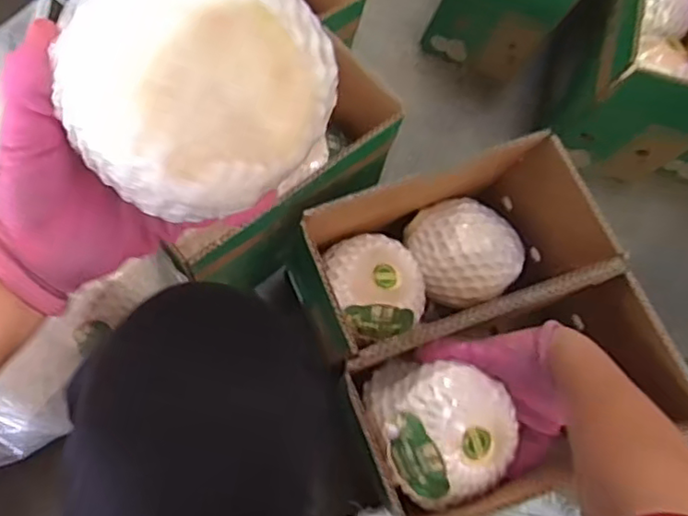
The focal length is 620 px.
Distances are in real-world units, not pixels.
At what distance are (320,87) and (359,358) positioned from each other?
342 mm

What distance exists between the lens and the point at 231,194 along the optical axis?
0.821 ft

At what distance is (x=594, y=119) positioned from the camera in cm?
79.3

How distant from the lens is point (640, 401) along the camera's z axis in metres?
0.435

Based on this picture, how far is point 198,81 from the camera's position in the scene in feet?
0.719

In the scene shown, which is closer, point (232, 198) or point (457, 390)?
point (232, 198)

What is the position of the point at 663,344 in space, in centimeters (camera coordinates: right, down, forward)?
(26.7, 7.1, 58.2)

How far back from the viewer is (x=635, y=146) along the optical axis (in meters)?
0.795

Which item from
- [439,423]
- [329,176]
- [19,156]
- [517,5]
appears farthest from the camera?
[517,5]

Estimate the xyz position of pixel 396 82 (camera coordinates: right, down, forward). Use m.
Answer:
(0.070, -0.259, 0.904)

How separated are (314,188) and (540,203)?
10.11 inches

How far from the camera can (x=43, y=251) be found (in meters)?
0.292

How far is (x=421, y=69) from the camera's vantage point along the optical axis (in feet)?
2.985

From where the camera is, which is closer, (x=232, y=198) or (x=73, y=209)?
(x=232, y=198)

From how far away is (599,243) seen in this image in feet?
2.108

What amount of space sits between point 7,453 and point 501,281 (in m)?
0.550

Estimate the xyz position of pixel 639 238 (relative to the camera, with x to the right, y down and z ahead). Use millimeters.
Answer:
(400, -32, 925)

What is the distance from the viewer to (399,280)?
66.6 cm

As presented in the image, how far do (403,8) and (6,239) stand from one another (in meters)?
0.782

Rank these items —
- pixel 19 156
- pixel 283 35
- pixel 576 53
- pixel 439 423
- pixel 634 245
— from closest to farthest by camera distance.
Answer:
pixel 283 35, pixel 19 156, pixel 439 423, pixel 576 53, pixel 634 245

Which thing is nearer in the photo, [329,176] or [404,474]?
[404,474]

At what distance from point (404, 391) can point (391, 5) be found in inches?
24.33
